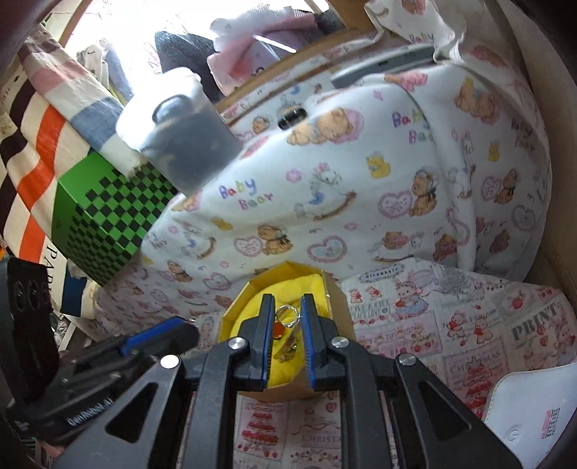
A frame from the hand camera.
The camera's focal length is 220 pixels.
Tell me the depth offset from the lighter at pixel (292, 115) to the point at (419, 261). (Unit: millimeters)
39
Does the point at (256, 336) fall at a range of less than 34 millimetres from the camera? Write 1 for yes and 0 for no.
0
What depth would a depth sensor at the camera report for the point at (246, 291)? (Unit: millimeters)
221
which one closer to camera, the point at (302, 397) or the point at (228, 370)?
point at (228, 370)
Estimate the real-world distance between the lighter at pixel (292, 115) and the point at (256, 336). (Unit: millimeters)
138
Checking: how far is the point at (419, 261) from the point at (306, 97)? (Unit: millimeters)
192
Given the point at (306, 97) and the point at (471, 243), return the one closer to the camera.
point at (471, 243)
